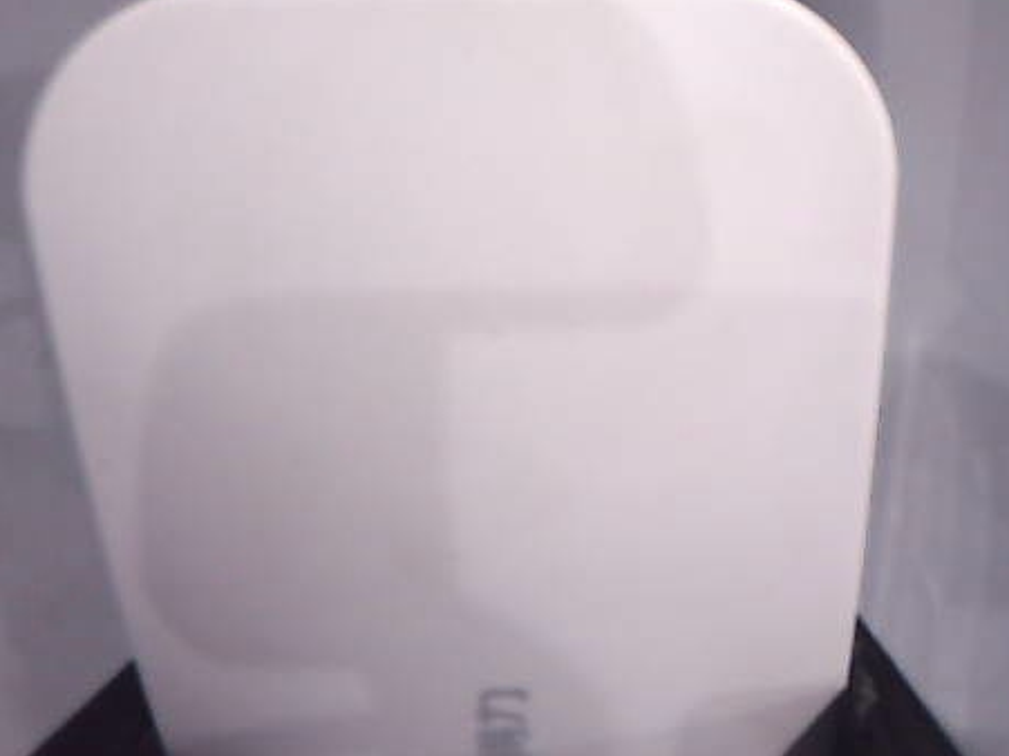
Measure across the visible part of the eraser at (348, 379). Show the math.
Real span: about 6.0 cm
Edge pixels: (61, 379), (880, 379)
Apparent span = 880 - 61 = 819 px
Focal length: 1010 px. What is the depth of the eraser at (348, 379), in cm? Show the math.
Depth = focal length * real span / apparent span = 1010 * 6.0 / 819 = 7.4 cm
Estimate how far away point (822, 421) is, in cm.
8.0
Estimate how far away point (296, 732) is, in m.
0.086
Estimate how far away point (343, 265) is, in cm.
7.3
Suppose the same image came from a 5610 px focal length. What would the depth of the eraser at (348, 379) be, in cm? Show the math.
Depth = focal length * real span / apparent span = 5610 * 6.0 / 819 = 41.1 cm
